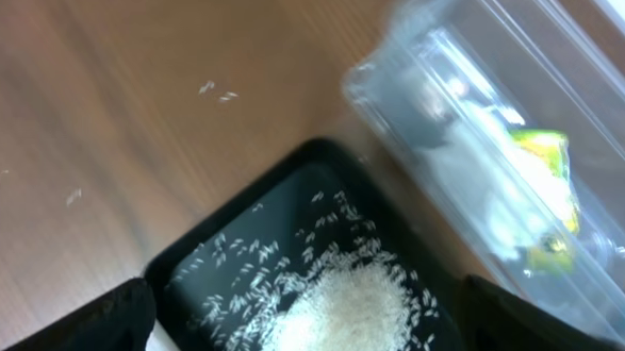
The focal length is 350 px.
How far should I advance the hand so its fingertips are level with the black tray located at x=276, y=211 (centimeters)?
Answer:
approx. 18.3 centimetres
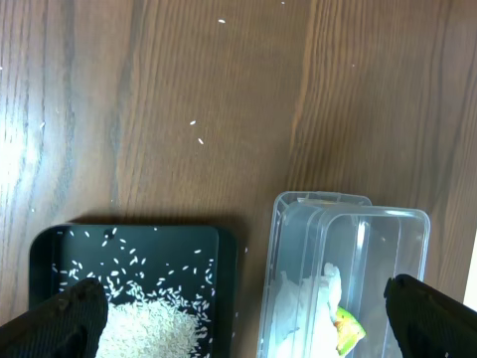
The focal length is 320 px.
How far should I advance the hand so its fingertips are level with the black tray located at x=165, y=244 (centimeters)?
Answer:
approx. 21.1 centimetres
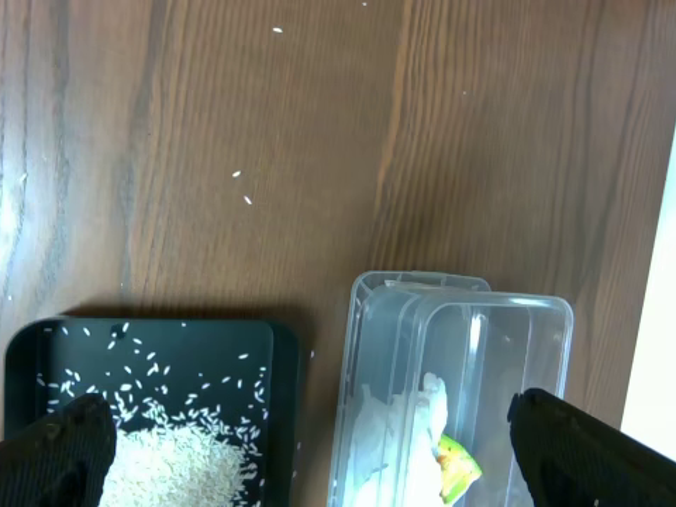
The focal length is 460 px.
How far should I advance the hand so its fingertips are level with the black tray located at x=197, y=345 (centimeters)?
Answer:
approx. 21.1 centimetres
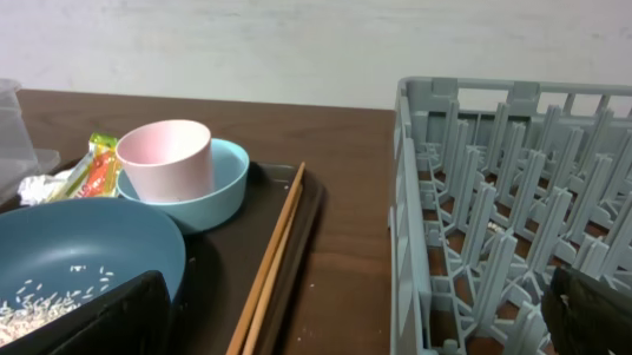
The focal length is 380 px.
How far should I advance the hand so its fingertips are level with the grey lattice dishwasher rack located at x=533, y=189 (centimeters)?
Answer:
approx. 21.9 centimetres
